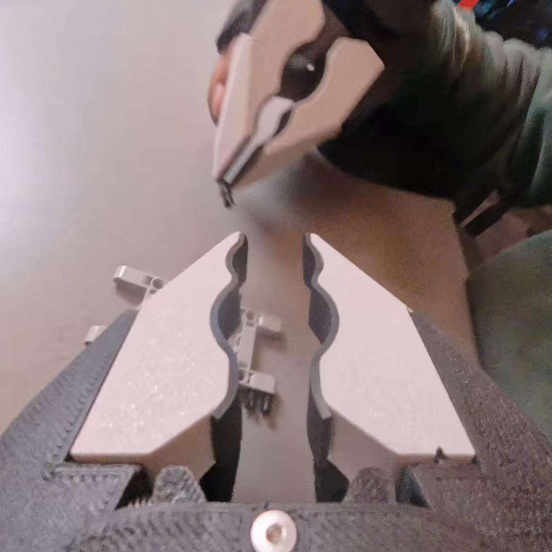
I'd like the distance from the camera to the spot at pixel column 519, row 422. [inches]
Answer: Approx. 3 in.
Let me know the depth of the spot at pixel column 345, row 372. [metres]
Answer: Approx. 0.08 m.
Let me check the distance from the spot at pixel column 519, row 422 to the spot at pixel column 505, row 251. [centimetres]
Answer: Approx. 29 cm.
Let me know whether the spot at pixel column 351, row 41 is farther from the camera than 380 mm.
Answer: No.
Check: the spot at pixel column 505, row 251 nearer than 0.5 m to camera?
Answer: Yes.
